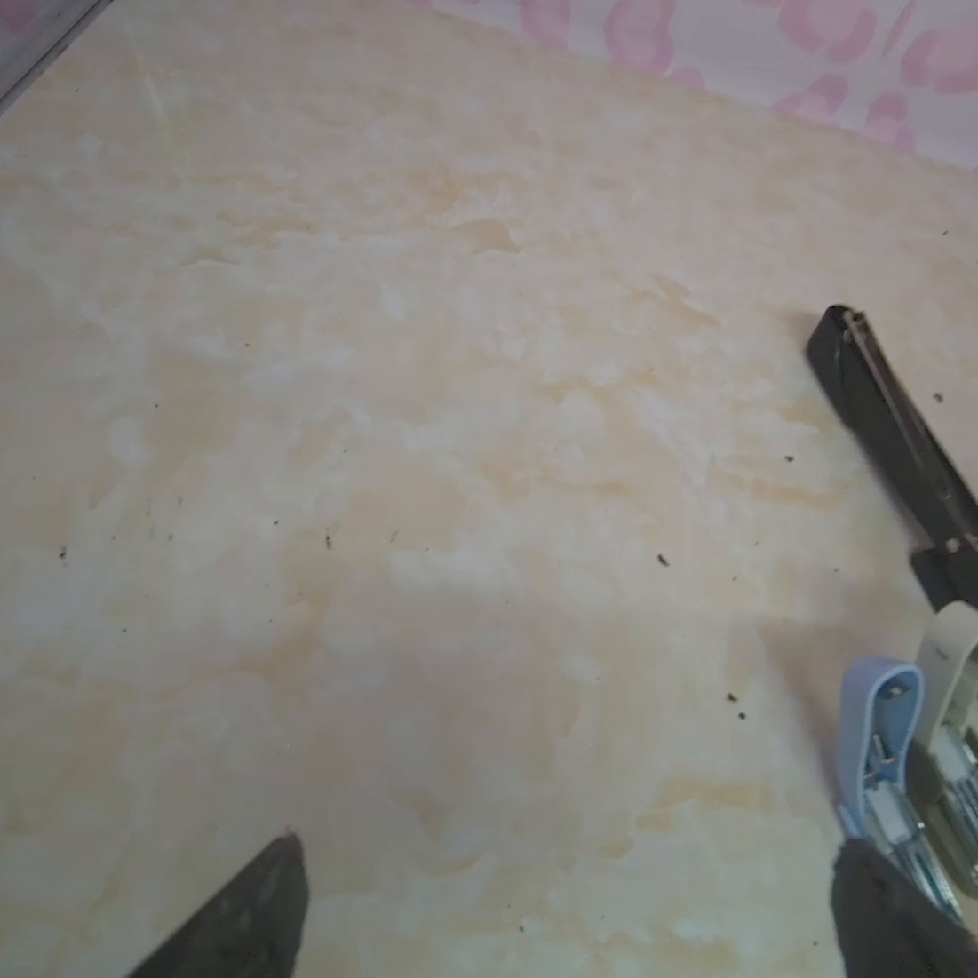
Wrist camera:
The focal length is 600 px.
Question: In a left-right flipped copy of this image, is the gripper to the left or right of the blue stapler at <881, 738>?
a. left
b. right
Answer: b

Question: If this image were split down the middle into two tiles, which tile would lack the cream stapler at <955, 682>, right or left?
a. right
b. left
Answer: b

